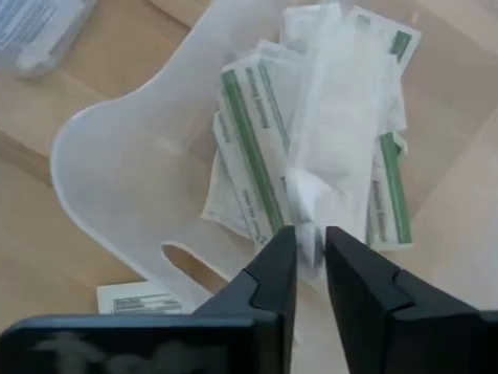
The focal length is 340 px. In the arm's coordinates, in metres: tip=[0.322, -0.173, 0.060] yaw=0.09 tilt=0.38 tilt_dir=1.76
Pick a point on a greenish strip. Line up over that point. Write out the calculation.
Greenish strip: pixel (402, 218)
Where the gripper would land: (309, 224)
Gap right in the picture ≈ 0.042 m
Gap up in the picture ≈ 0.004 m
Picture right, in the arm's axes = (cos(yaw), sin(yaw)) = (cos(0.09), sin(0.09)) = (0.996, 0.090)
Picture up, in the arm's axes = (-sin(yaw), cos(yaw)) = (-0.090, 0.996)
Move = gap right × picture right + gap up × picture up = 0.042 × (0.996, 0.090) + 0.004 × (-0.090, 0.996) = (0.041, 0.008) m
Target = tip + move = (0.322, -0.173) + (0.041, 0.008) = (0.363, -0.165) m
Length of the move = √(0.041² + 0.008²) = 0.042 m
Lined up already (within 0.02 m)? 0.042 ≥ 0.02, so no
